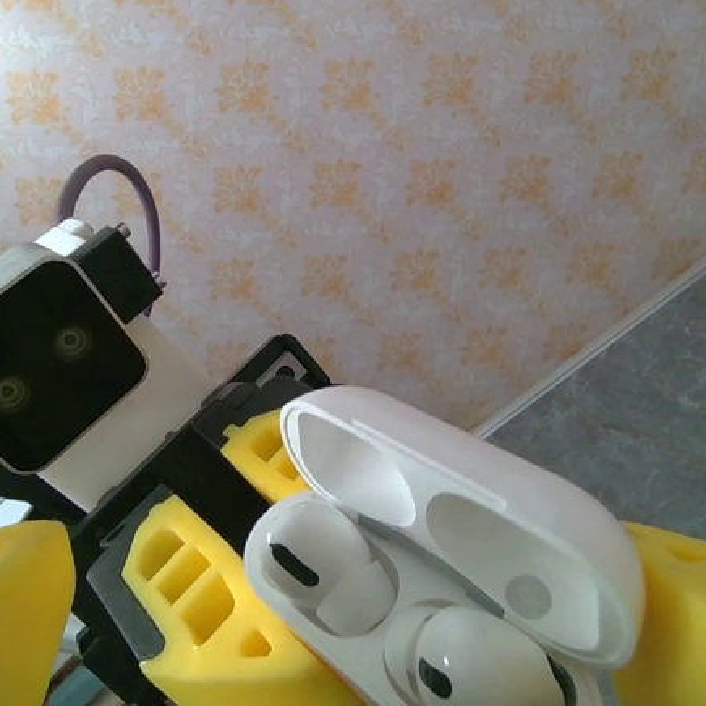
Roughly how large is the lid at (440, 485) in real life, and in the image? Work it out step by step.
Real size ~ 5.2 cm
Opposite edges: (305, 395), (640, 619)
Size in pixels = sqrt((640 - 305)**2 + (619 - 395)**2) = 403 px
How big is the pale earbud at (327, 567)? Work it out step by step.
Real size ~ 2.1 cm
Opposite edges: (276, 517), (381, 621)
Size in pixels = sqrt((381 - 276)**2 + (621 - 517)**2) = 148 px
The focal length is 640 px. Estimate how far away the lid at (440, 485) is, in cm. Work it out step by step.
Depth = focal length * real size / size in pixels = 640 * 5.2 / 403 = 8.3 cm
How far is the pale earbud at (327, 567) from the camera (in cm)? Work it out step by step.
Depth = focal length * real size / size in pixels = 640 * 2.1 / 148 = 9.1 cm
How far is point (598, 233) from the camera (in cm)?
65.7
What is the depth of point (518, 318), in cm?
69.3
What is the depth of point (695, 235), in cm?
66.4
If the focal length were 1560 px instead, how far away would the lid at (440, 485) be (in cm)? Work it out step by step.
Depth = focal length * real size / size in pixels = 1560 * 5.2 / 403 = 20.1 cm
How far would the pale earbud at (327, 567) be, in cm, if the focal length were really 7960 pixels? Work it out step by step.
Depth = focal length * real size / size in pixels = 7960 * 2.1 / 148 = 112.9 cm
